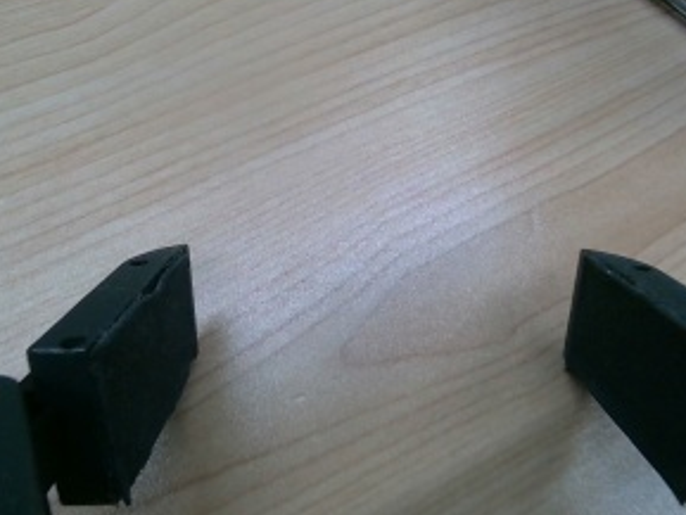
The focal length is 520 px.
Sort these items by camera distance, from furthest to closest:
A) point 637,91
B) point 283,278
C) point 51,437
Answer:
1. point 637,91
2. point 283,278
3. point 51,437

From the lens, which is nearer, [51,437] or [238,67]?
[51,437]

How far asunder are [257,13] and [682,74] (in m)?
0.123

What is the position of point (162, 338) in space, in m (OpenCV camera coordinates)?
(-0.027, 0.012, 0.077)

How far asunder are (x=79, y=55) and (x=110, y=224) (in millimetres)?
59

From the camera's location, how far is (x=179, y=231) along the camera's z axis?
0.381ft

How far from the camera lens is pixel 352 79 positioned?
0.140 meters

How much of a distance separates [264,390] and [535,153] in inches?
3.43

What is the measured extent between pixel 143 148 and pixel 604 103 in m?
0.121

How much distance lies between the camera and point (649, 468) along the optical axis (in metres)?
0.096

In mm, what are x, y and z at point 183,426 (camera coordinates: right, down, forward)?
(-30, 32, 97)

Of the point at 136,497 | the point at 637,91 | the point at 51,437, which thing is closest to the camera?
the point at 51,437

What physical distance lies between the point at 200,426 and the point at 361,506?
0.108 ft

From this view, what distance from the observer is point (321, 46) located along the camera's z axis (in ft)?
0.478

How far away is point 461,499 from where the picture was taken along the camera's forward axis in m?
0.092

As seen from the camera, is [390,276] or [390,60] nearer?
[390,276]

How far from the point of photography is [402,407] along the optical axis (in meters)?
0.099

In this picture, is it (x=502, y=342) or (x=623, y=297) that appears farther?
(x=502, y=342)

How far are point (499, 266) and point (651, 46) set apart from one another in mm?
91

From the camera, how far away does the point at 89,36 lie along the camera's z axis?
14.5 centimetres

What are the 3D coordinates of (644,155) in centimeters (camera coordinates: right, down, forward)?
(7.6, -2.6, 13.0)

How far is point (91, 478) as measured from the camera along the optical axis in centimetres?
6.5

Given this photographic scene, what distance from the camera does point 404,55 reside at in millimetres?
145
